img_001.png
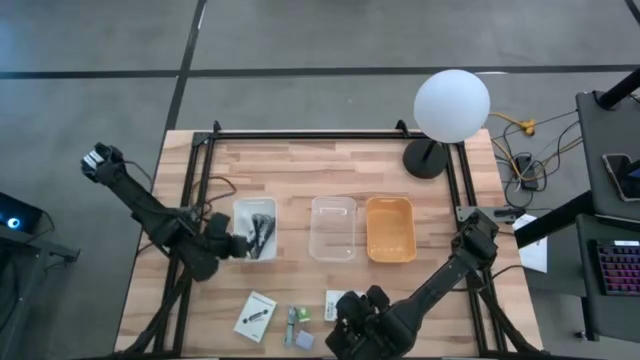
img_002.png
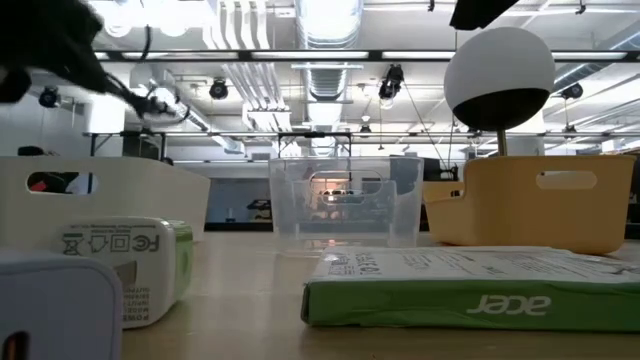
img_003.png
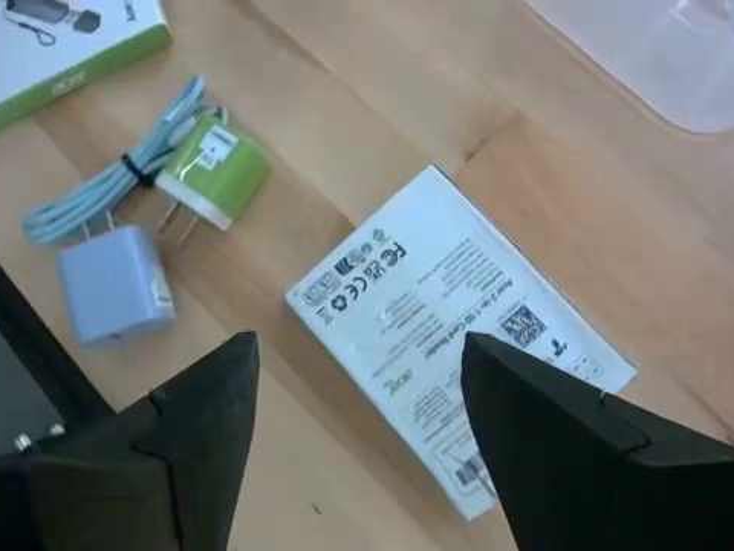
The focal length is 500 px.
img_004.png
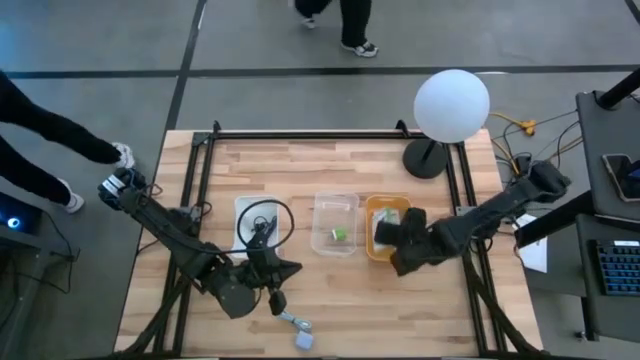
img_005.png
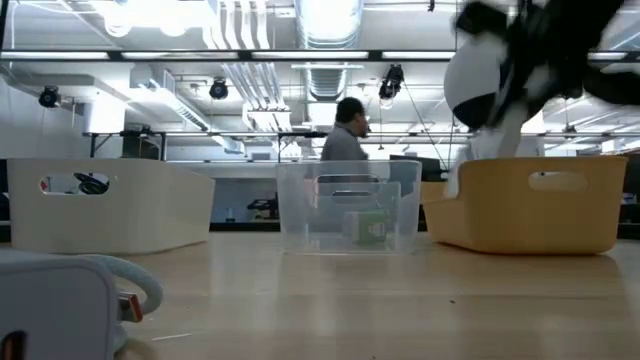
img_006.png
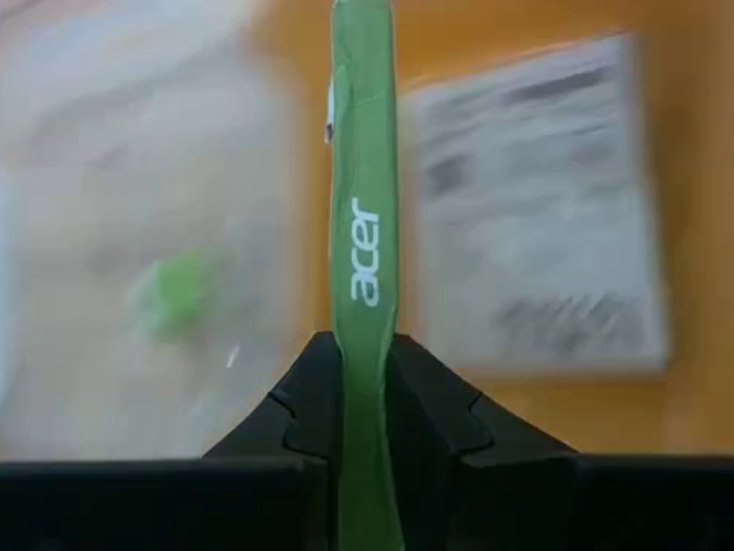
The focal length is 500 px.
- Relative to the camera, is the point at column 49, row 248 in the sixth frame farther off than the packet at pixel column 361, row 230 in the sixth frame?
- Yes.
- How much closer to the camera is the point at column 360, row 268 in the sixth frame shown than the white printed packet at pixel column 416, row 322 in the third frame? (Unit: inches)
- 4.1 inches.
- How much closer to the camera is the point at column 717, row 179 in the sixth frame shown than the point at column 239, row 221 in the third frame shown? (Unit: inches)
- 2.0 inches.
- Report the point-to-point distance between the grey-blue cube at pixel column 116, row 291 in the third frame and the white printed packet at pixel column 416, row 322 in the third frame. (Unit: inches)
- About 5.0 inches.
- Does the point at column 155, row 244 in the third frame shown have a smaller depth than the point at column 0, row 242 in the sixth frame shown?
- Yes.
